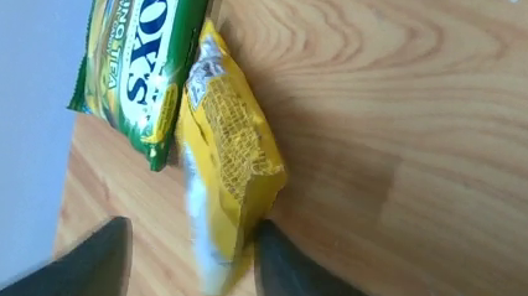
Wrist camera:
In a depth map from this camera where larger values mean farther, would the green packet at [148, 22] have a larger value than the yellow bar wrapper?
yes
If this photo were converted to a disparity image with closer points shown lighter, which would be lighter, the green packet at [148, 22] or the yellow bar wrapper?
the yellow bar wrapper
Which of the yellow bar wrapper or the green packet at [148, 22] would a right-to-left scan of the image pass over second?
the green packet
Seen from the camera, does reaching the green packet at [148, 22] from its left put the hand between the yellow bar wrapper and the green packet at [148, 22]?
no
